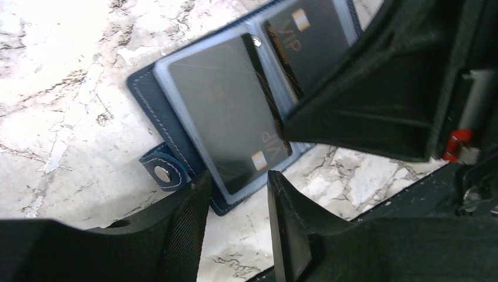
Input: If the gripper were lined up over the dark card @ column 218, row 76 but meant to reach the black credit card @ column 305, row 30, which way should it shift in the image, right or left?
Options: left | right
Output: right
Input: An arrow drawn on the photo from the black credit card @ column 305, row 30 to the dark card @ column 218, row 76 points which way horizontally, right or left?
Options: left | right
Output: left
